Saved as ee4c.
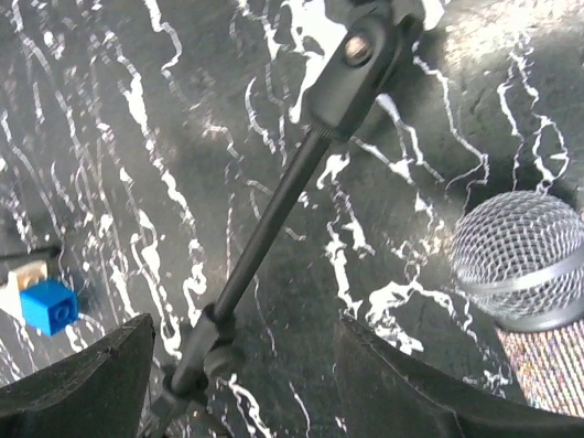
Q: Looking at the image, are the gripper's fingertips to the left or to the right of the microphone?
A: left
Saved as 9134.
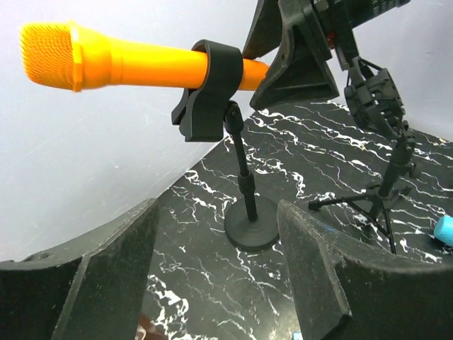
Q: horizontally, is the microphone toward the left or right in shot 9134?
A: left
